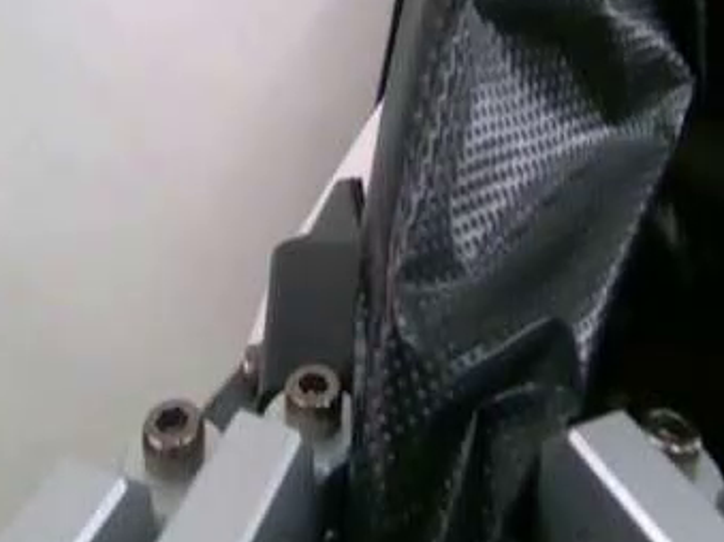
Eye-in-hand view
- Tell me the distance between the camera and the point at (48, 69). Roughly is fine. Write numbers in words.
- thirty-seven centimetres
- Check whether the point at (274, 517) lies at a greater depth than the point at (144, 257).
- no
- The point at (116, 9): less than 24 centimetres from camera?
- no
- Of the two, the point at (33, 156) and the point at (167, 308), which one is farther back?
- the point at (167, 308)
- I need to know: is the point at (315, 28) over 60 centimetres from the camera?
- no
